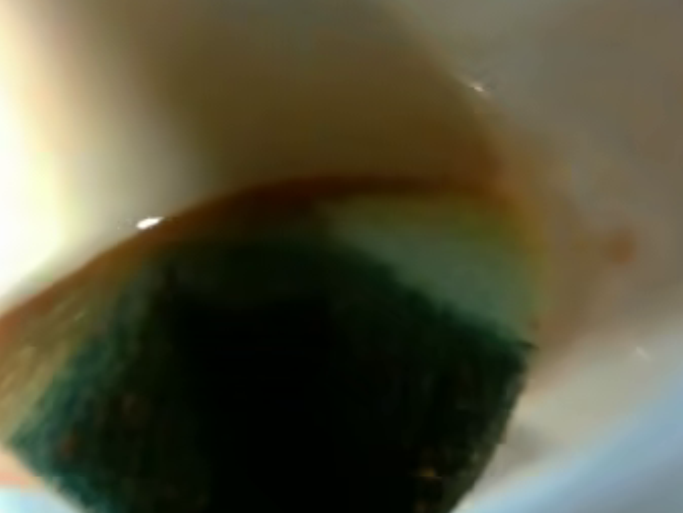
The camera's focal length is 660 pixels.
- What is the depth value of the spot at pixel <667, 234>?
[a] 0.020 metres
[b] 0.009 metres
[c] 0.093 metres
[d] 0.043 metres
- c
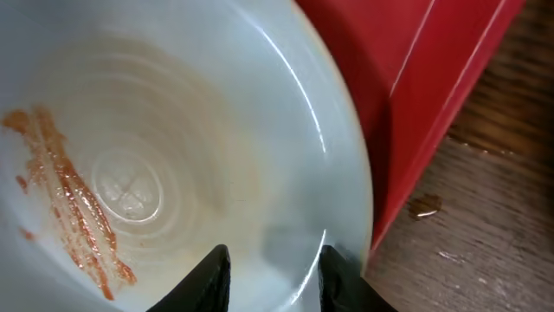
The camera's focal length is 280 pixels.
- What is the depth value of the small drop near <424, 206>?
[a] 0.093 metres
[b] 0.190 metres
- a
